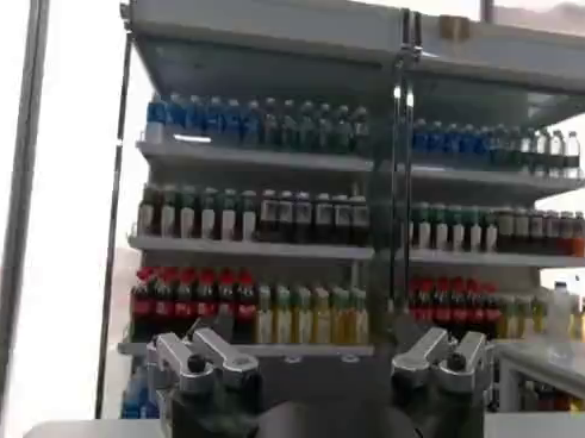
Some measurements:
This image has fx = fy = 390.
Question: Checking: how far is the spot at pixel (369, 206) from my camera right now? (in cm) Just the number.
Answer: 156.1

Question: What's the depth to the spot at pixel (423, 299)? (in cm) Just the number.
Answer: 150.1

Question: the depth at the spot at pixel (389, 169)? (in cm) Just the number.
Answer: 143.9

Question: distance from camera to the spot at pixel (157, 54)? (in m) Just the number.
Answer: 1.449

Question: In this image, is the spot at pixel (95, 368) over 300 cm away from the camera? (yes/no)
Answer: No.

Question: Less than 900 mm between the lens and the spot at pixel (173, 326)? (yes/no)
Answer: No.

